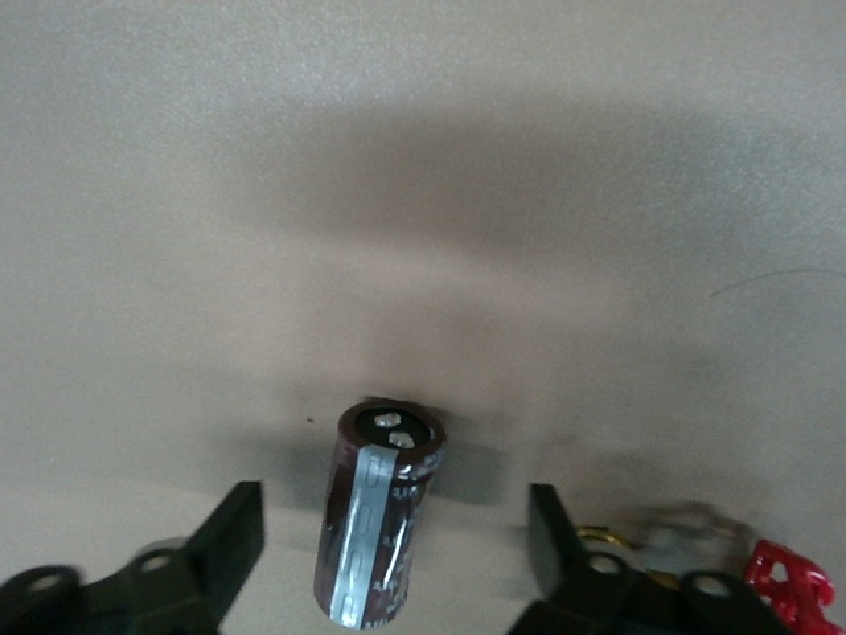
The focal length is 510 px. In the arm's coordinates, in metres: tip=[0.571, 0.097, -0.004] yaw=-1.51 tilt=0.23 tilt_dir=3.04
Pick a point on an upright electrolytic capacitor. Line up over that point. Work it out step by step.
Upright electrolytic capacitor: pixel (377, 512)
Where the gripper would land: (395, 517)
Offset right in the picture: about -0.002 m
Offset up in the picture: about 0.019 m
Picture right, in the arm's axes = (cos(yaw), sin(yaw)) = (cos(-1.51), sin(-1.51)) = (0.061, -0.998)
Picture up, in the arm's axes = (-sin(yaw), cos(yaw)) = (0.998, 0.061)
Move = offset right * picture right + offset up * picture up = -0.002 * (0.061, -0.998) + 0.019 * (0.998, 0.061) = (0.019, 0.003) m
Target = tip + move = (0.571, 0.097) + (0.019, 0.003) = (0.590, 0.100) m
Distance to move = sqrt(0.019^2 + 0.003^2) = 0.019 m
Lined up to begin with (within 0.02 m)? 0.019 < 0.02, so yes
